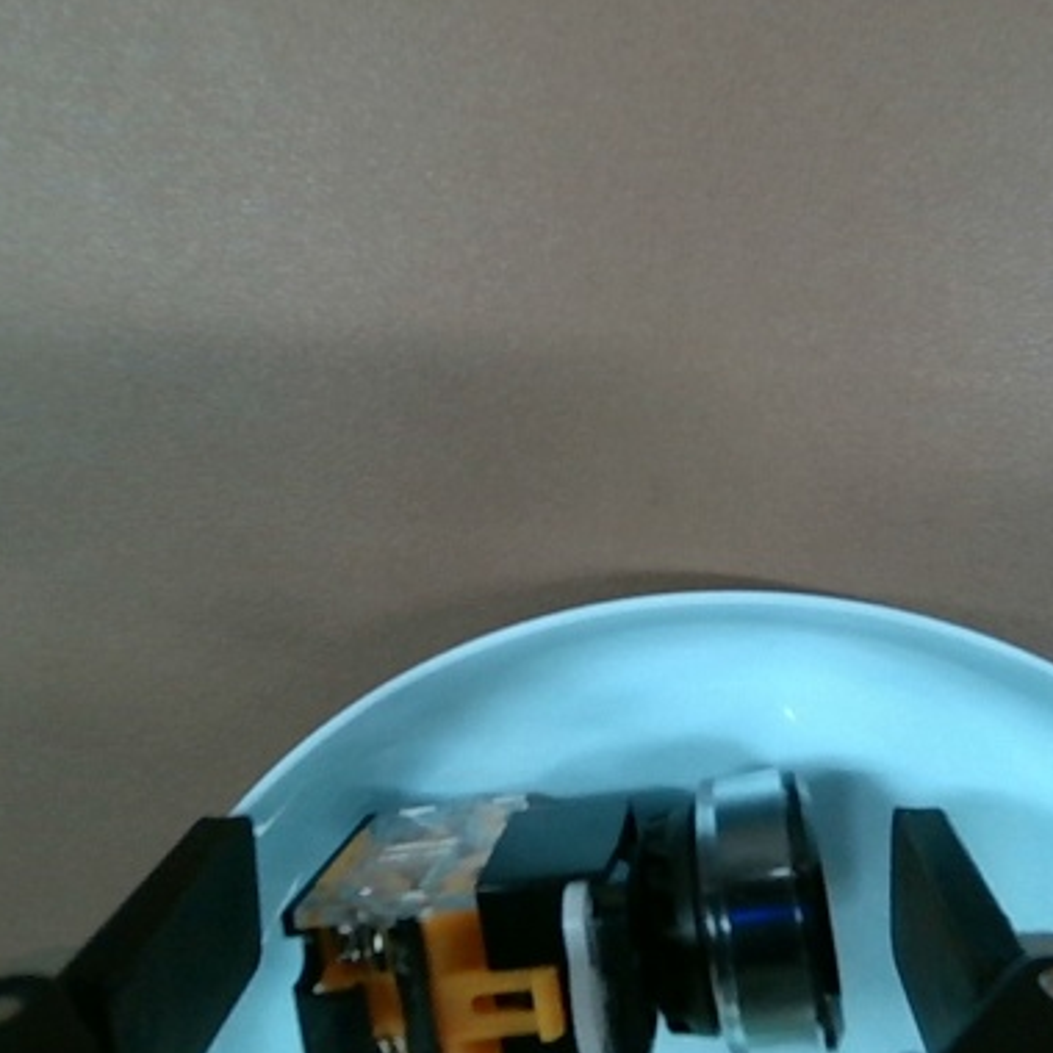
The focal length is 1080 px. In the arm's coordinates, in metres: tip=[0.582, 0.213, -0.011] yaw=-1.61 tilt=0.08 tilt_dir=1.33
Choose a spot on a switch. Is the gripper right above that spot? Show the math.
Switch: at (558, 943)
Where the gripper would land: (581, 833)
Offset right in the picture ≈ 0.003 m
Offset up in the picture ≈ 0.004 m
Picture right, in the arm's axes = (cos(yaw), sin(yaw)) = (cos(-1.61), sin(-1.61)) = (-0.039, -0.999)
Picture up, in the arm's axes = (-sin(yaw), cos(yaw)) = (0.999, -0.039)
Move = offset right × picture right + offset up × picture up = 0.003 × (-0.039, -0.999) + 0.004 × (0.999, -0.039) = (0.004, -0.003) m
New position = tip + move = (0.582, 0.213) + (0.004, -0.003) = (0.586, 0.210) m
Distance to move = √(0.004² + (-0.003)²) = 0.005 m
Lined up (within 0.02 m)? 0.005 < 0.02, so yes
